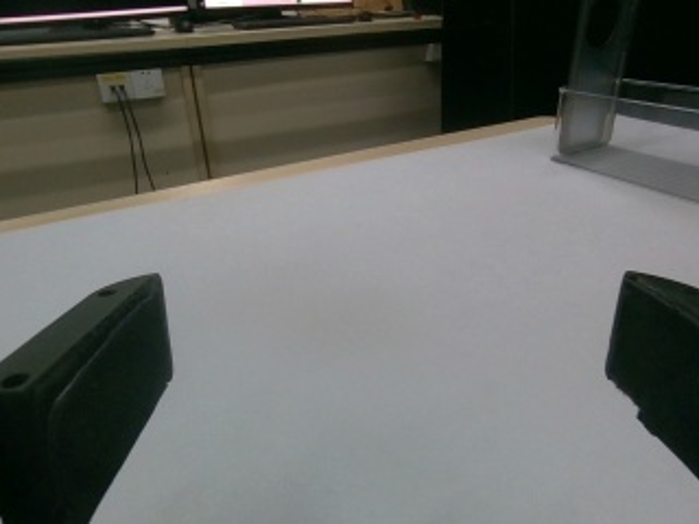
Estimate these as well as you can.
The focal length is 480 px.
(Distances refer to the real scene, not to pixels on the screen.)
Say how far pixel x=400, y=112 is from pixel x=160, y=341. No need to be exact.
1.89 m
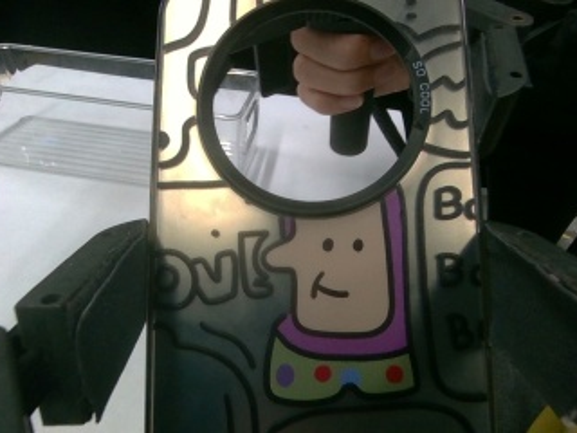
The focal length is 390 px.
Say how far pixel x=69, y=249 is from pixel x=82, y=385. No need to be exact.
0.23 m
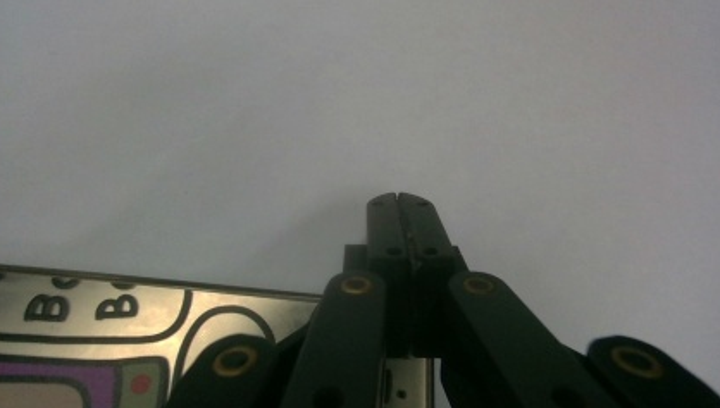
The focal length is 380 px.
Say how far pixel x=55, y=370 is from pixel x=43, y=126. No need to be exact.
0.08 m
